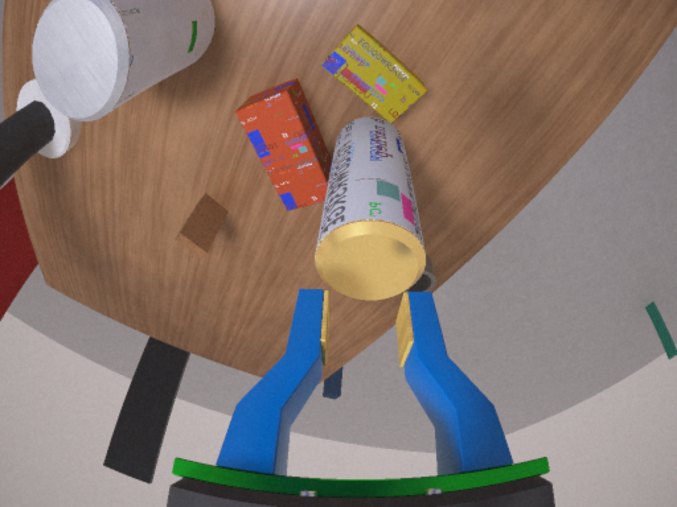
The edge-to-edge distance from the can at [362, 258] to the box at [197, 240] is 12 cm.
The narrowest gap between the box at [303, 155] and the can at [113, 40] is 5 cm.
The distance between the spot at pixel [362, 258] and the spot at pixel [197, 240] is 17 cm.
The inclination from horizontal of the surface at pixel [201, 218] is 90 degrees.
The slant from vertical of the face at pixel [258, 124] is 90 degrees.
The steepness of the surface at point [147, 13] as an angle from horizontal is 90 degrees.
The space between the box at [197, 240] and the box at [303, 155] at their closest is 8 cm.
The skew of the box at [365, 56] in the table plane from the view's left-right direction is 40 degrees.
